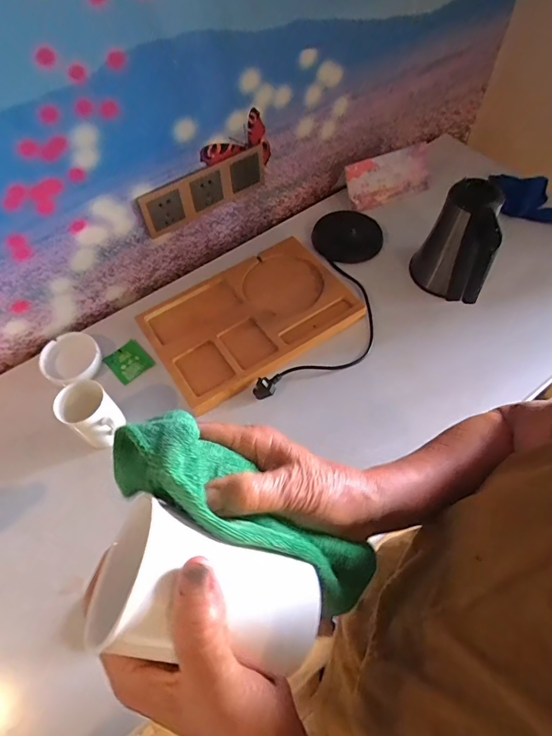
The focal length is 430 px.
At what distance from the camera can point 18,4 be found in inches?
16.96

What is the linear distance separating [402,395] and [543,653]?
495 millimetres

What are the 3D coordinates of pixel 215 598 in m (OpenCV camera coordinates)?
(-0.026, 0.098, 0.183)

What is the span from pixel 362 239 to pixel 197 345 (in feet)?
1.19

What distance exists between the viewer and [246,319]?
721 mm

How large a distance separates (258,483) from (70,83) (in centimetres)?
52.5

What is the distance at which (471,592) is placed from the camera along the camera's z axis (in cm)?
24.1

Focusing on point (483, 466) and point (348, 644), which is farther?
point (348, 644)

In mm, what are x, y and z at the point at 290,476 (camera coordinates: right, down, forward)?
(9, 63, 248)

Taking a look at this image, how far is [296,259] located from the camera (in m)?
0.77

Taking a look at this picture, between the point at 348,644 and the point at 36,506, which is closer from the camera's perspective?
the point at 348,644

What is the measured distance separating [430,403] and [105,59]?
630 mm

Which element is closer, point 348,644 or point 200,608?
point 200,608

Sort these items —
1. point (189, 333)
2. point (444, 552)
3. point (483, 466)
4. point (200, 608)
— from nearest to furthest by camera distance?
point (200, 608)
point (444, 552)
point (483, 466)
point (189, 333)

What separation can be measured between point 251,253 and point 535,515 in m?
0.68

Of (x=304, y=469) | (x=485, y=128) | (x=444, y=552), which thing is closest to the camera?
(x=304, y=469)

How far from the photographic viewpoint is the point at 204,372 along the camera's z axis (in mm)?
672

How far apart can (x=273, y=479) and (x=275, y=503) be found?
0.01 m

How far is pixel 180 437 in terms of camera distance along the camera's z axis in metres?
0.23

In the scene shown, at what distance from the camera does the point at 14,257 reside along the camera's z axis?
60.1 centimetres

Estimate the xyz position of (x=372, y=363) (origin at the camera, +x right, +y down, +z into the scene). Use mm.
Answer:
(155, -7, 688)

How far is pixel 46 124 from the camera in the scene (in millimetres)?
516

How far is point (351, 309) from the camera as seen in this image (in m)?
0.71
